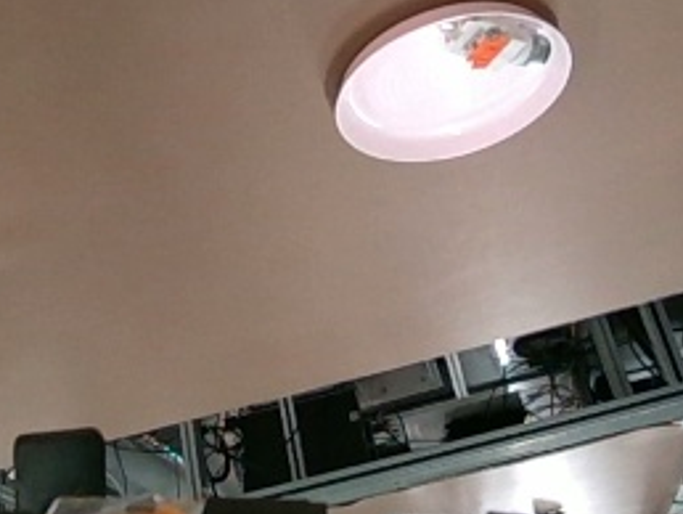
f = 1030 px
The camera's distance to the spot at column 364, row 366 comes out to 1.33 meters.
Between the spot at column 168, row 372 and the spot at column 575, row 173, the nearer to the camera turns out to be the spot at column 575, row 173.
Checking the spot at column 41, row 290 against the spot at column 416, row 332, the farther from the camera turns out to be the spot at column 416, row 332.
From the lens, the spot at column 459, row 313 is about 1.23 meters away.
